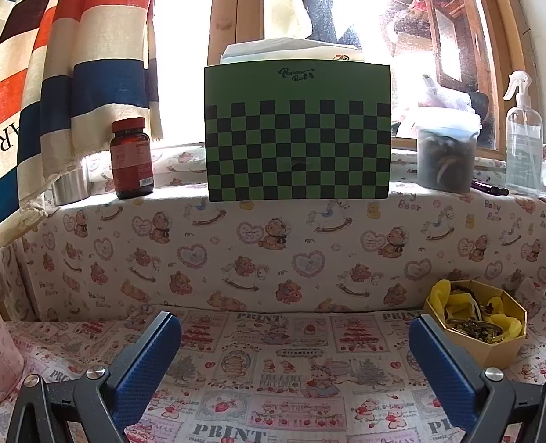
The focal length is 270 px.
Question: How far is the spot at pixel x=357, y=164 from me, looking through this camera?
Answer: ~23.2cm

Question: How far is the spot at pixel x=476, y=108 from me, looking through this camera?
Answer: ~54.9cm

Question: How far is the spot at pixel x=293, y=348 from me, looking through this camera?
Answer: ~24.2cm

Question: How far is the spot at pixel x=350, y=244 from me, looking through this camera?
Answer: ~27.9cm

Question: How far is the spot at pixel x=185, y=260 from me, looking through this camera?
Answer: ~29.7cm

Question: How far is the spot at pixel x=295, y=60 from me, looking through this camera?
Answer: ~20.6cm

